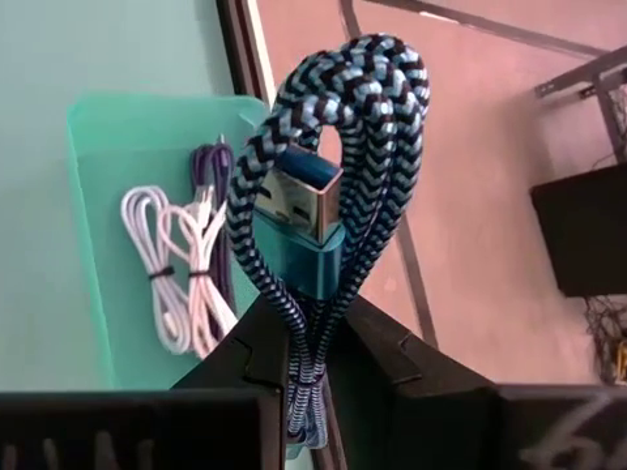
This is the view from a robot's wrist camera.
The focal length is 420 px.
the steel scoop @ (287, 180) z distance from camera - Not in view.
the translucent green bin @ (131, 144) depth - 27.2 cm.
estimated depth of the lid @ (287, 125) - No lid in this image.
pixel (261, 308) observed depth - 8.7 cm.
distance from camera to pixel (561, 354) - 211.1 cm.
